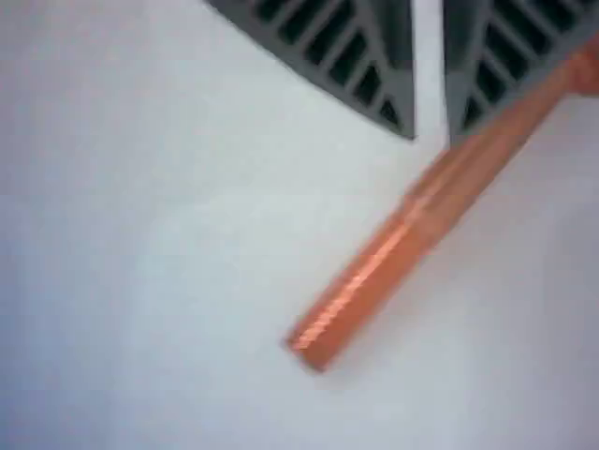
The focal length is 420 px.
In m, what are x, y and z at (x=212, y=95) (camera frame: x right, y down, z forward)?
(-0.035, -0.053, 0.171)

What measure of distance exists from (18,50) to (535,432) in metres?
0.27

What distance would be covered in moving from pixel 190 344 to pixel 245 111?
0.10 m

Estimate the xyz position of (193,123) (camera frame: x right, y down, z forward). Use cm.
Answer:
(-4.3, -4.2, 17.4)

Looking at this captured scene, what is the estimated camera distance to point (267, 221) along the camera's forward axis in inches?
7.00

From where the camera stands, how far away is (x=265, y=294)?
0.18m

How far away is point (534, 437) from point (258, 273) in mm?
138

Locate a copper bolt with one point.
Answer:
(421, 216)

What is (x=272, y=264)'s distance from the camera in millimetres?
178

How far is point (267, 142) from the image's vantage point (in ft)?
0.57

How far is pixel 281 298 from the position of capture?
180 millimetres

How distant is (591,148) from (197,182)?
0.16 metres

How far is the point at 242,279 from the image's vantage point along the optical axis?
0.591 feet

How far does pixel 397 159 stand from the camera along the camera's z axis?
0.557 feet

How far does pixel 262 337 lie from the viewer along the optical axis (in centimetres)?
18.1
